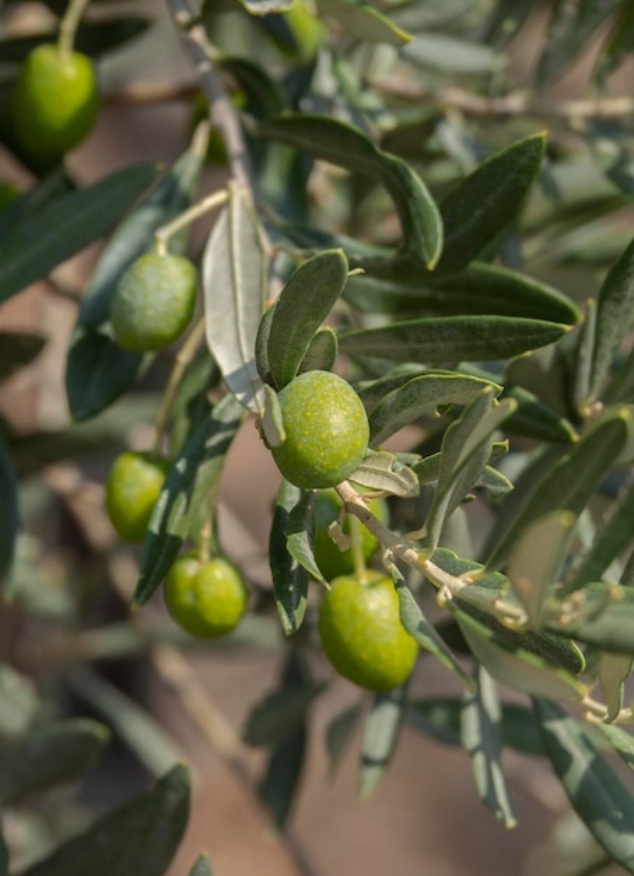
How wide does the thin stem at pixel (x=175, y=382) measure? In centimeters, please. It's about 0.2 cm across.
Give your best guess for how wide the sunlit leaf at pixel (x=235, y=297) is. In centimeters, please. Just about 1.1 cm.
The thin stem at pixel (x=175, y=382), length end to end? In centimeters, please. Maybe 2.6 cm.
Estimate the camera's range to the thin stem at pixel (x=175, y=382). In centimeters, please. The camera is 30.2 cm from the thin stem at pixel (x=175, y=382).
